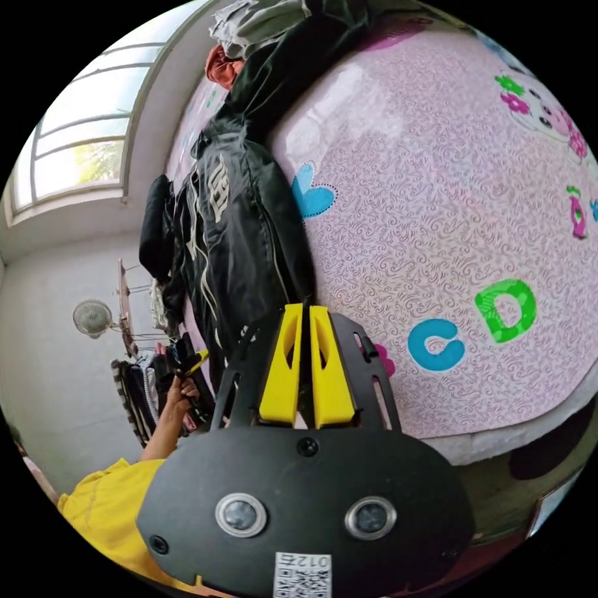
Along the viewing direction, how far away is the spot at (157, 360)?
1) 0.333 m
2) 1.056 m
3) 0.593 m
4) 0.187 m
3
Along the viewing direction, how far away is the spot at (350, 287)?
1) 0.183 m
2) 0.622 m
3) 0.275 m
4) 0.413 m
1
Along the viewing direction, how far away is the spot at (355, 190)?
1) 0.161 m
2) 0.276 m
1
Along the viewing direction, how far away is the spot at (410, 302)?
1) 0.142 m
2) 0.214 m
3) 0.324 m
1
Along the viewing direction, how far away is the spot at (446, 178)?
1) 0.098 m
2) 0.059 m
1
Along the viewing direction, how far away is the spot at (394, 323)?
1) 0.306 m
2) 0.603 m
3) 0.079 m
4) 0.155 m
4
